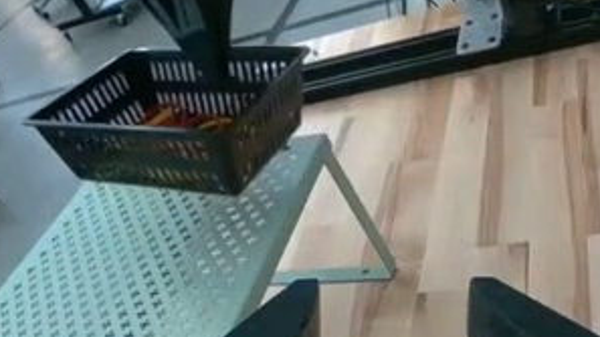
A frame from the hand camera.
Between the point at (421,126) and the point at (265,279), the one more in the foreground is the point at (265,279).
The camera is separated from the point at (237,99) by 18 inches.
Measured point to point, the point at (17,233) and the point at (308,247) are 108 inches apart.
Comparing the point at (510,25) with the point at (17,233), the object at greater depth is the point at (17,233).
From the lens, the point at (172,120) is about 19 inches away.
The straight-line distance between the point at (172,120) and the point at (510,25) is 17 inches.
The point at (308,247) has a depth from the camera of 25 inches.
